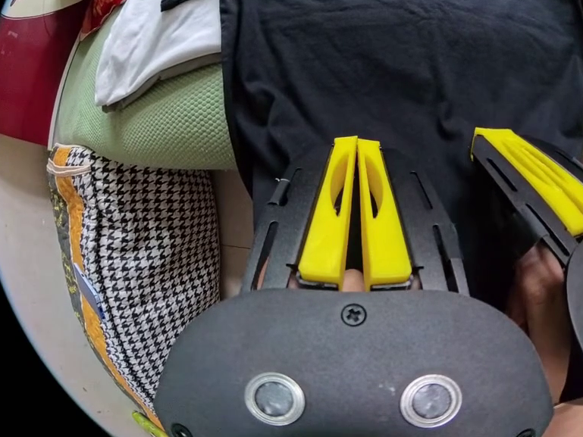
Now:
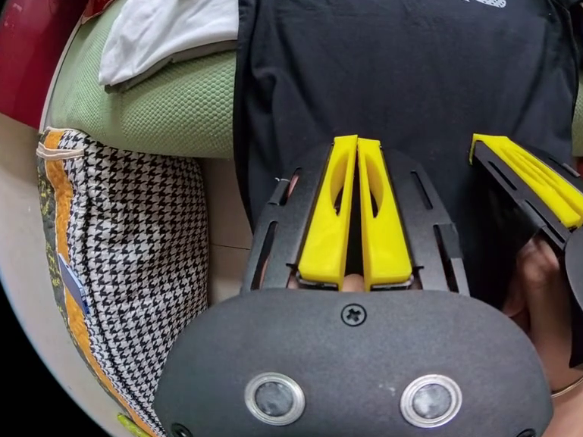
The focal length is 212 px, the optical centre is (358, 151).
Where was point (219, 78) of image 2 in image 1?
[205, 93]
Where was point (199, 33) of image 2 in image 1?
[184, 48]
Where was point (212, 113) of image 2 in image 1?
[201, 129]
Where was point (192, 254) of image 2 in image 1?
[203, 256]
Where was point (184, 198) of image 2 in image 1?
[192, 203]
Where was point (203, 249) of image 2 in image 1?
[214, 250]
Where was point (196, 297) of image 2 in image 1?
[208, 297]
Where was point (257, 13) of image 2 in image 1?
[240, 20]
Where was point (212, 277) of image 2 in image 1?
[224, 277]
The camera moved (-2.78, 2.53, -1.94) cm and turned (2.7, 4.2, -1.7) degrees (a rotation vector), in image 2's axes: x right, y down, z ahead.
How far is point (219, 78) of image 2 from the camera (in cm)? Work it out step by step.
In image 1: (205, 93)
Lens distortion: too large to triangulate
Depth by eye ≈ 23.2 cm
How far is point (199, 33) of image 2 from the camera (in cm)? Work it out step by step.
In image 1: (184, 48)
Lens distortion: too large to triangulate
Depth by eye ≈ 21.2 cm
